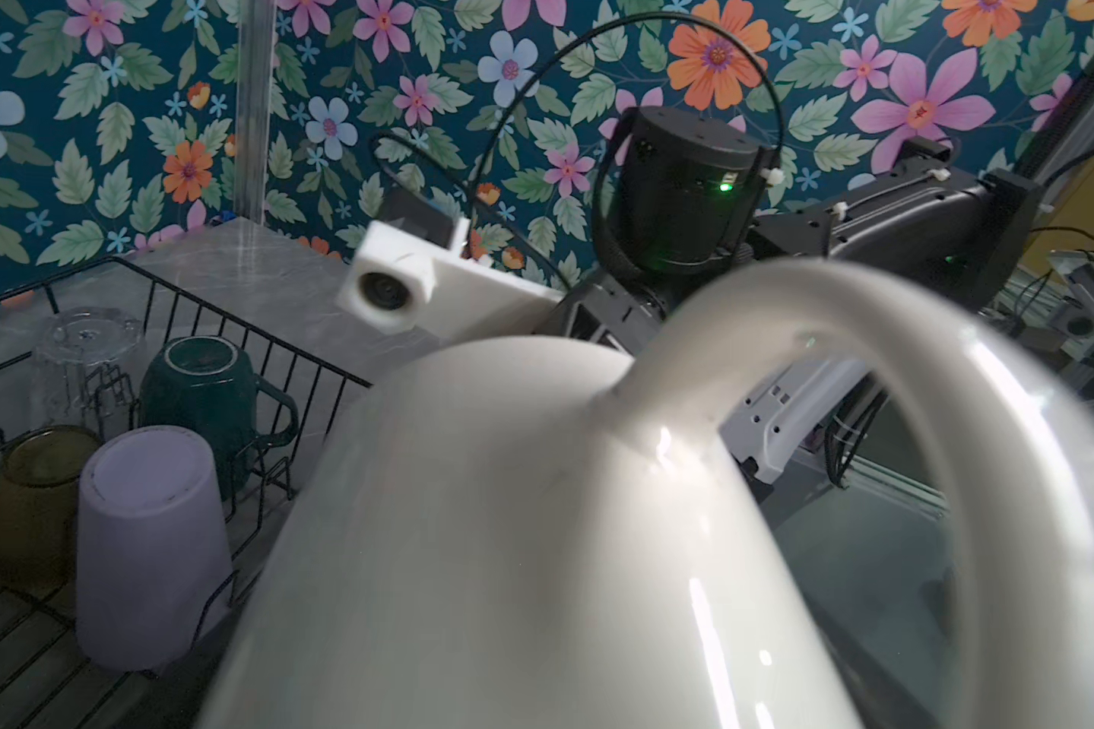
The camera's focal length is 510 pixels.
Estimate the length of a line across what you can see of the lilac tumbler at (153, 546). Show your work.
True size ≈ 14.8 cm
Edge pixels: (153, 426), (153, 667)
Apparent size = 667 − 426 = 241 px
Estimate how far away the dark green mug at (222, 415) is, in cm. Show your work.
True size ≈ 10.7 cm
Edge pixels: (157, 355), (260, 450)
Apparent size = √((260 − 157)² + (450 − 355)²) = 140 px
Depth = focal length × true size ÷ apparent size = 510 × 10.7 ÷ 140 = 39.0 cm
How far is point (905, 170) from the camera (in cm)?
31.4
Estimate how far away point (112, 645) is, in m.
0.31
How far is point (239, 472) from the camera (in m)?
0.42
